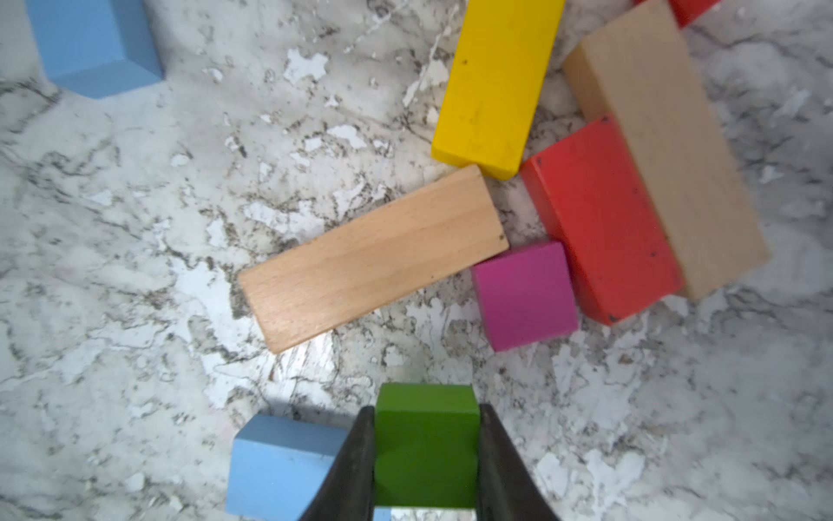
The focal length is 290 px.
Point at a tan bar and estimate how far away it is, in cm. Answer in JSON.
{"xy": [374, 259], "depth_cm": 9.9}
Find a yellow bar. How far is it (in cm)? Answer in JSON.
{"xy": [493, 81], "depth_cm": 9.4}
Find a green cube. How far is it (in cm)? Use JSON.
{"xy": [425, 446], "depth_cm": 8.3}
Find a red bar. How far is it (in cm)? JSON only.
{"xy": [604, 216], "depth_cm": 9.7}
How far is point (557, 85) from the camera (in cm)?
10.8
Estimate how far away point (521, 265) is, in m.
0.099
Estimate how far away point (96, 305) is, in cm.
11.7
